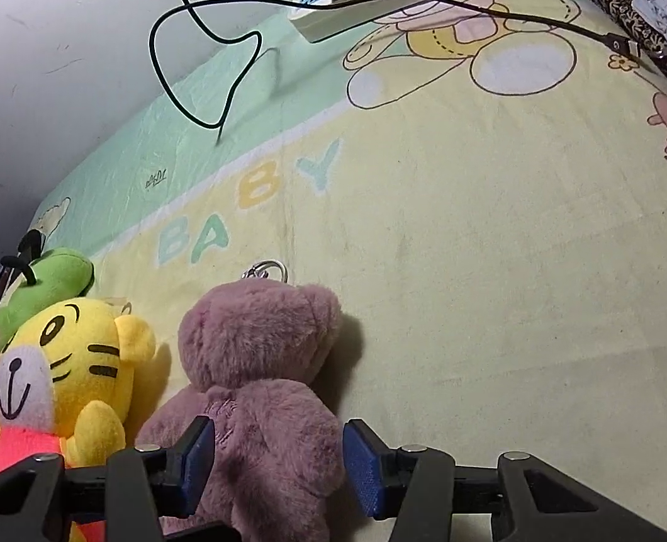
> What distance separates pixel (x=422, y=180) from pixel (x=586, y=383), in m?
0.130m.
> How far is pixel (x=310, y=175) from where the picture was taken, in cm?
28.8cm.
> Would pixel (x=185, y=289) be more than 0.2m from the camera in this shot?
Yes.
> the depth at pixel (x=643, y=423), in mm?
125mm.
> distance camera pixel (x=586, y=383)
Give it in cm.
14.4cm.
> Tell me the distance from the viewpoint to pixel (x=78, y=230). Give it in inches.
19.2in.
